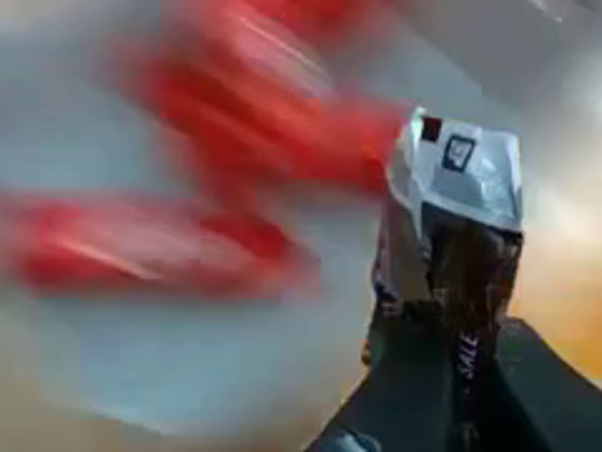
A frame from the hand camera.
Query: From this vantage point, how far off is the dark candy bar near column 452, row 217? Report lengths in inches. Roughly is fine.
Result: 4 inches
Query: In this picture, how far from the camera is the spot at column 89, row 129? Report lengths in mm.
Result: 284 millimeters
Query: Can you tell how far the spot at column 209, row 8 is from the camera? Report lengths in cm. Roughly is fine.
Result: 26 centimeters
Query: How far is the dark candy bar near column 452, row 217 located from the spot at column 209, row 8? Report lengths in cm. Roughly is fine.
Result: 19 centimeters
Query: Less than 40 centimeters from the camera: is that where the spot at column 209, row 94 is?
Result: Yes
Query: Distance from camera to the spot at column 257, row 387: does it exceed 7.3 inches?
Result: Yes
